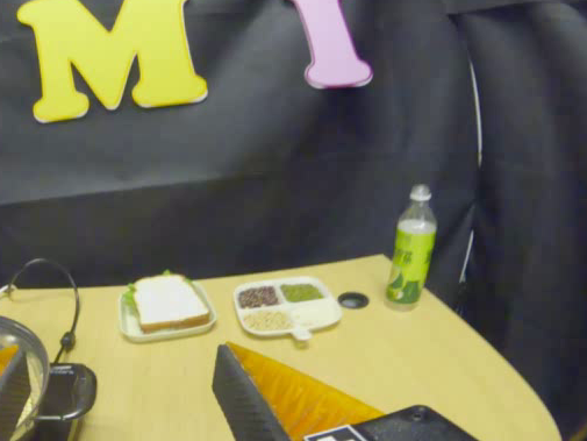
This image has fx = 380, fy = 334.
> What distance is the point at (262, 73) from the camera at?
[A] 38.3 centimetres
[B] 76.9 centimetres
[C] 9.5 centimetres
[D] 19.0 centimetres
B
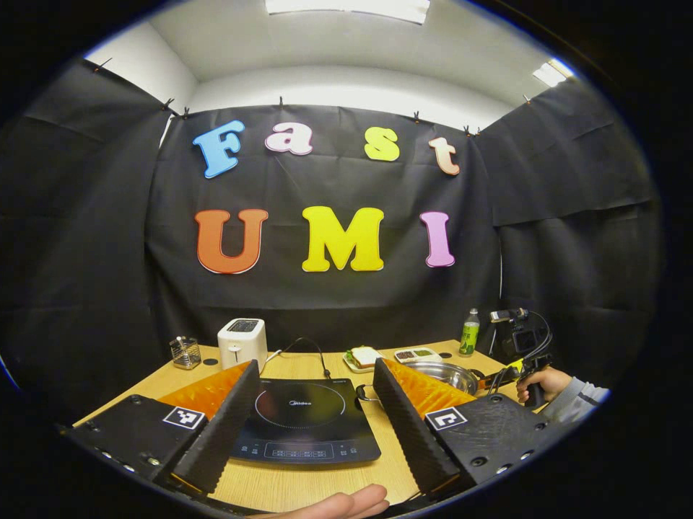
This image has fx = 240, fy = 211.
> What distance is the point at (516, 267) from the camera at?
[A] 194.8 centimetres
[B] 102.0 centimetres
B
